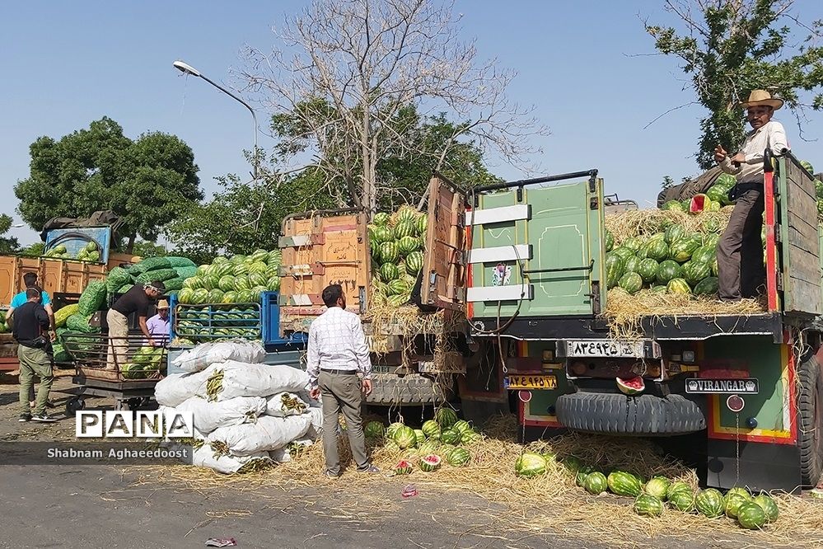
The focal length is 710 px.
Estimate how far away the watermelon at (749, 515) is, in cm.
527.0
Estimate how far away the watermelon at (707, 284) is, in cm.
666.0
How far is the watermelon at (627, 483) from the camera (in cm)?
609.4
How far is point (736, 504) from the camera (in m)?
5.43
